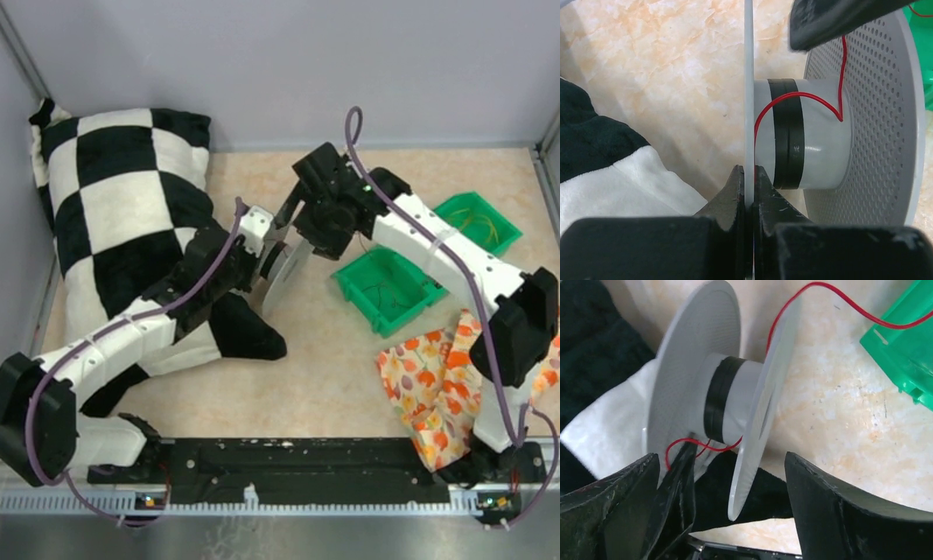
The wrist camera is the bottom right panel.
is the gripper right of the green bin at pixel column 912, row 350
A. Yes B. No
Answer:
B. No
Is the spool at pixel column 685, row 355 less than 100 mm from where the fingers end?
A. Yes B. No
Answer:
A. Yes
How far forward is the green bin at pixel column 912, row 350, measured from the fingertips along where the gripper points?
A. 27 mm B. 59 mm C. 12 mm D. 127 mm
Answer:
D. 127 mm
